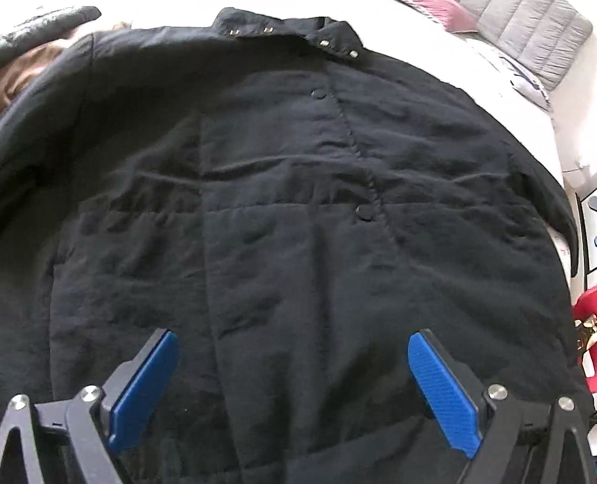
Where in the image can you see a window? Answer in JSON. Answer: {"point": null}
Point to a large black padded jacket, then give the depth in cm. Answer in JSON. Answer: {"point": [284, 220], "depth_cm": 19.3}
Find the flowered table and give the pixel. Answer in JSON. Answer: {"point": null}
